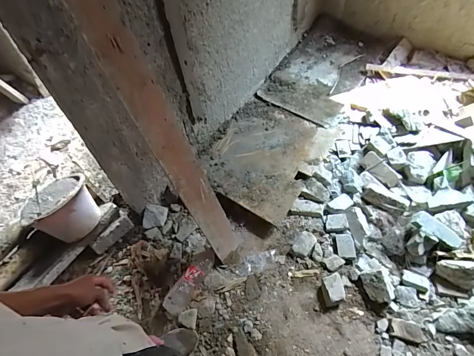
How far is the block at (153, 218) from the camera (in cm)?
158.0
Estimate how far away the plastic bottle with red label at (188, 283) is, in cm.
140.2
